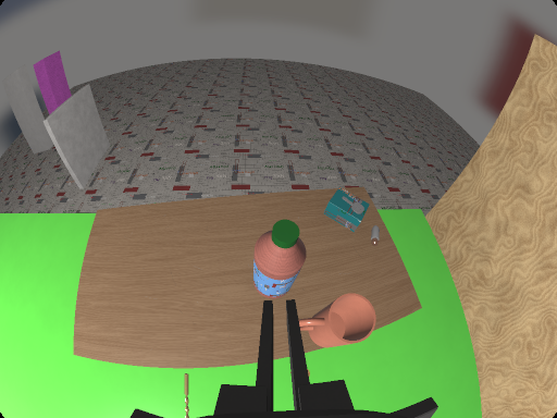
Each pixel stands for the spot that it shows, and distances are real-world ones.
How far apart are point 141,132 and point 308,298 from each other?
2.020 meters

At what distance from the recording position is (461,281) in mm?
409

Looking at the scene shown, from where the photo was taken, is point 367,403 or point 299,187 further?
point 299,187

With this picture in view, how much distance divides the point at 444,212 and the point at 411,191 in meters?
1.194

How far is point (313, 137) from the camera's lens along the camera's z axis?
5.818 ft

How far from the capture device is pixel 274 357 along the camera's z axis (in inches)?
10.77

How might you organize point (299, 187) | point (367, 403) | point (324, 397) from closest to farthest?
point (324, 397) → point (367, 403) → point (299, 187)

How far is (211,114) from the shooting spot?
1863mm

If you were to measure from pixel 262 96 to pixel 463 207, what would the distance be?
234.2 cm

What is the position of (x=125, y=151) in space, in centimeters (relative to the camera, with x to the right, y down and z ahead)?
(-127.3, -47.6, 142.8)

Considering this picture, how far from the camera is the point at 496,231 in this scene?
0.314 metres

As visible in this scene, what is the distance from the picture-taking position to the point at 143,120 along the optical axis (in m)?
1.752

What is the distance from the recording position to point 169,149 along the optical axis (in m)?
1.479

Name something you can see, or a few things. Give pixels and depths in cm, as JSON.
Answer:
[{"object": "mug", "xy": [344, 321], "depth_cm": 31.4}, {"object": "bottle", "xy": [277, 259], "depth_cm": 24.1}, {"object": "key", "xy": [355, 206], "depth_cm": 42.5}, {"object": "plug", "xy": [374, 235], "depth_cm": 41.9}]

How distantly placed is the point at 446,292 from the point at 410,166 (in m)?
1.746

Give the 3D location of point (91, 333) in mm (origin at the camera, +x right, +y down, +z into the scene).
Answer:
(-331, 221, 230)

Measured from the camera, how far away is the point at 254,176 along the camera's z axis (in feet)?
4.526

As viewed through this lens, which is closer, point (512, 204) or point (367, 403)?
point (367, 403)
